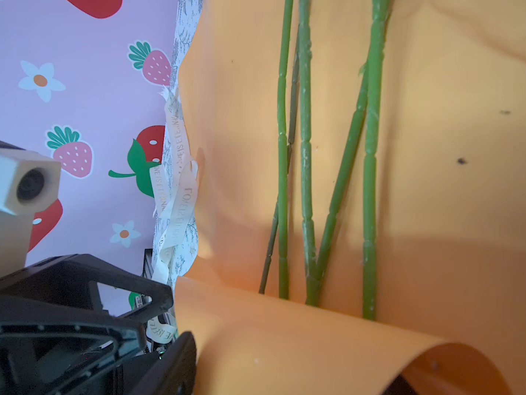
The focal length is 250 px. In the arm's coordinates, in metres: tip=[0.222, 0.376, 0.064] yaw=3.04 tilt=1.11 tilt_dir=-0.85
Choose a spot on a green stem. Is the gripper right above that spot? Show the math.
Green stem: at (376, 42)
Where the gripper would land: (269, 346)
Offset right in the image: about 0.032 m
Offset up in the image: about 0.119 m
Image right, in the arm's axes = (cos(yaw), sin(yaw)) = (cos(3.04), sin(3.04)) = (-0.995, 0.101)
Image up, in the arm's axes = (-sin(yaw), cos(yaw)) = (-0.101, -0.995)
Move = offset right * image right + offset up * image up = 0.032 * (-0.995, 0.101) + 0.119 * (-0.101, -0.995) = (-0.044, -0.115) m
New position = tip + move = (0.222, 0.376) + (-0.044, -0.115) = (0.178, 0.261) m
Distance to move = sqrt((-0.044)^2 + (-0.115)^2) = 0.123 m
Lined up (within 0.02 m)? 0.123 >= 0.02, so no
